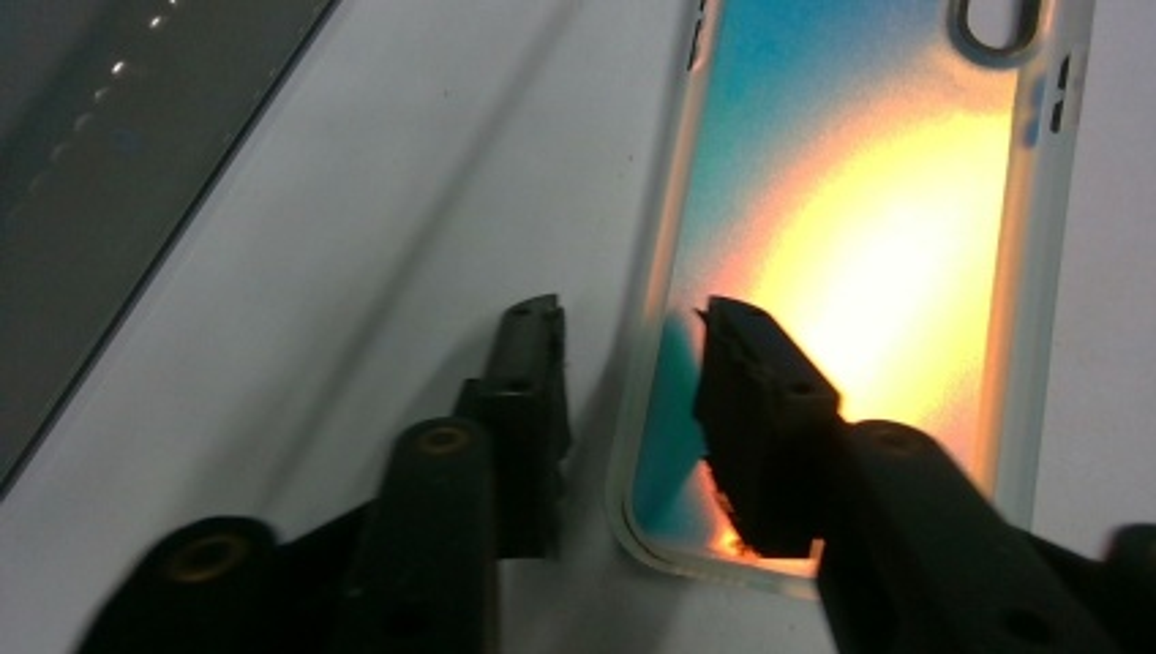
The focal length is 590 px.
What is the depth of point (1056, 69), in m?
0.124
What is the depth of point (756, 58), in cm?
12.1
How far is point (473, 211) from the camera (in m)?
0.115
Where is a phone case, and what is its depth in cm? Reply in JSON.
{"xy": [860, 211], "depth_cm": 11.8}
